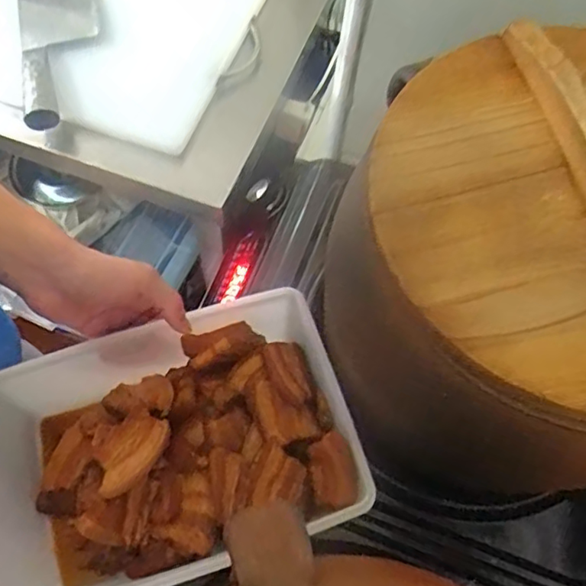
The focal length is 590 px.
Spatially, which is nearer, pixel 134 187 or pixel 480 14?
pixel 480 14

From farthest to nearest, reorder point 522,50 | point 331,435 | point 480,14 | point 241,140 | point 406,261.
1. point 241,140
2. point 480,14
3. point 331,435
4. point 522,50
5. point 406,261

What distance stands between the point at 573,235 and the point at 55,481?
0.40 m

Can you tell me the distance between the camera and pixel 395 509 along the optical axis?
1.622 ft

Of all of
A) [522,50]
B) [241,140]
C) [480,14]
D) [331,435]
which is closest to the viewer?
[522,50]

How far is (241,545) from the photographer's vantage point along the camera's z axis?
0.27m

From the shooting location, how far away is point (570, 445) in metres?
0.32

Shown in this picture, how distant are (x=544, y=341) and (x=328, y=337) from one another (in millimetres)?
176

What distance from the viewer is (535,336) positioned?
0.29 metres

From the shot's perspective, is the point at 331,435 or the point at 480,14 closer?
the point at 331,435

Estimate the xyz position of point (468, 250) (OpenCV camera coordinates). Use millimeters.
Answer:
(90, -22, 305)

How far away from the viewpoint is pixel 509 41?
0.35 metres

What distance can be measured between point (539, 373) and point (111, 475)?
0.31 m

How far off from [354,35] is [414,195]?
235mm

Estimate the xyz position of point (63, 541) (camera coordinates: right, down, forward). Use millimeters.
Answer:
(-182, 197, 465)

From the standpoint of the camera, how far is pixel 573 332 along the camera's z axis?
29.2 cm

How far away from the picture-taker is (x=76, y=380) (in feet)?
1.55

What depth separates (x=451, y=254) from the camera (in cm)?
30.5

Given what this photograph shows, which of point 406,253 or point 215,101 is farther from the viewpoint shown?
point 215,101

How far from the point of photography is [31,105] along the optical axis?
0.62 metres

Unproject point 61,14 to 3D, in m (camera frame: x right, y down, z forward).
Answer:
(-0.281, -0.339, 0.691)

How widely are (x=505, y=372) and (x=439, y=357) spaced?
35 millimetres

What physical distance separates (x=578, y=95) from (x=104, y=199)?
78.4 centimetres
